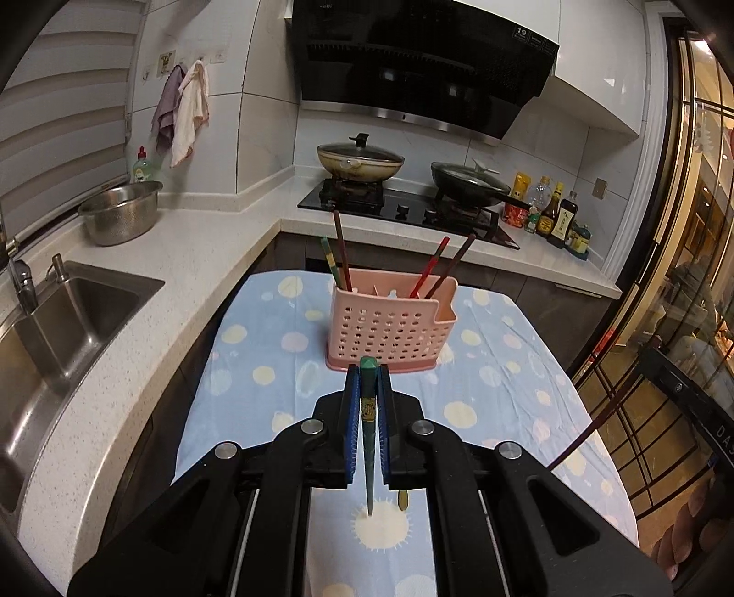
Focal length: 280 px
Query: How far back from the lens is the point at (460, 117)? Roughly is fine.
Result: 96 cm
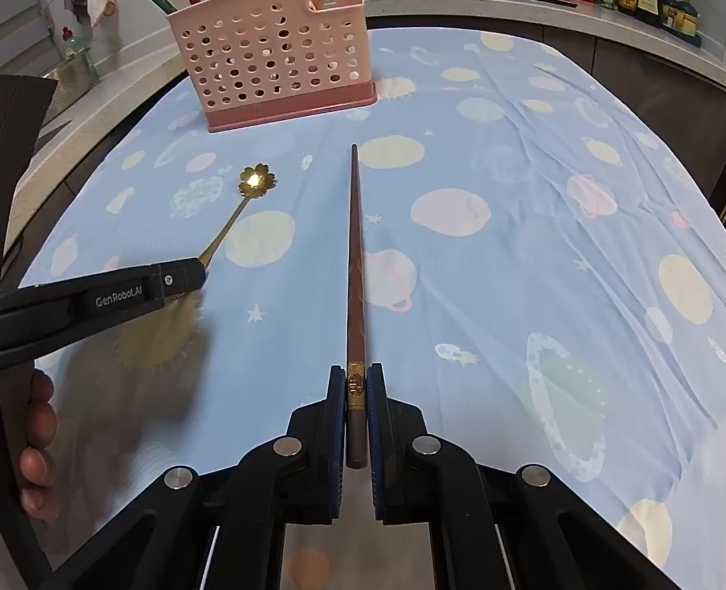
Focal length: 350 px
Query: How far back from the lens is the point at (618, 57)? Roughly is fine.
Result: 46 cm
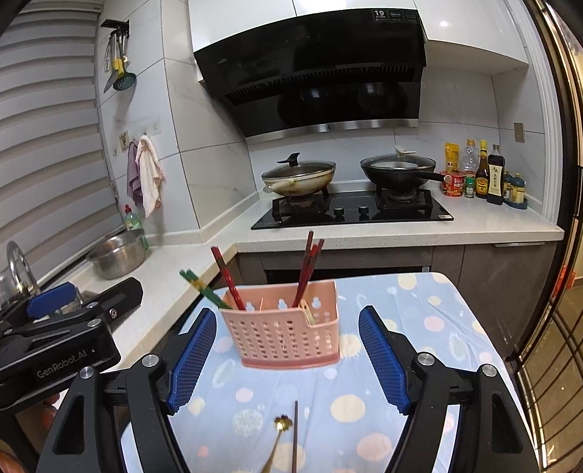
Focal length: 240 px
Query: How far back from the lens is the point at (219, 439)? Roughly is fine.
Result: 26 cm
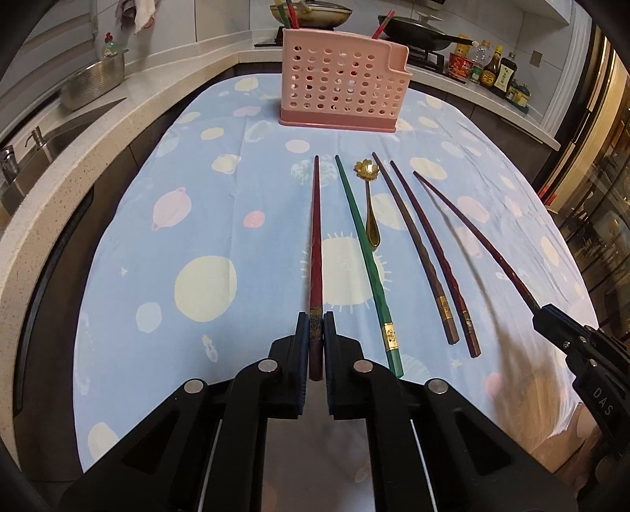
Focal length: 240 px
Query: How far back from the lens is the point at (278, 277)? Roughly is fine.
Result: 18 cm
